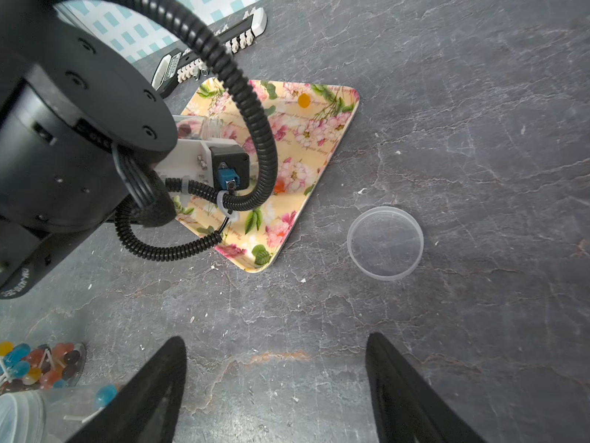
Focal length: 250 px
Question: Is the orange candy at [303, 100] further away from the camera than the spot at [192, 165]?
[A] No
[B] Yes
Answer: [B] Yes

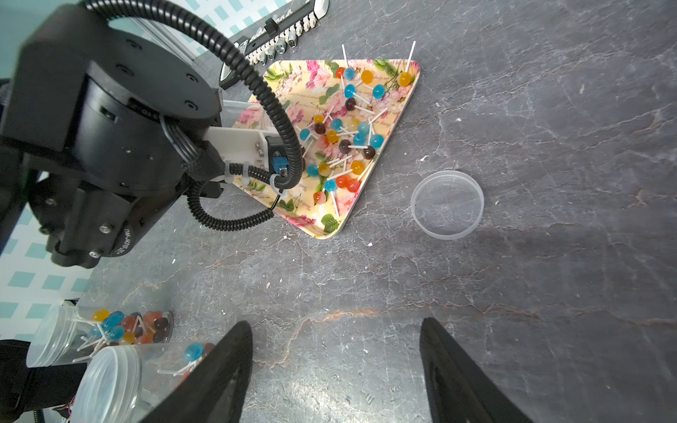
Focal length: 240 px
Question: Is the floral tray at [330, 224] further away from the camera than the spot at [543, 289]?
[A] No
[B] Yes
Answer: [B] Yes

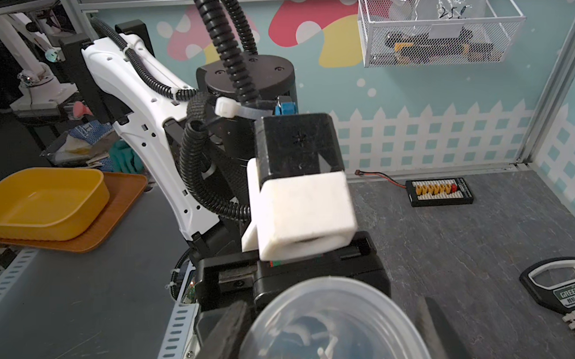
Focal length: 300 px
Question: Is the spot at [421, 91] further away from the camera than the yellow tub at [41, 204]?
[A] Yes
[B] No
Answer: [B] No

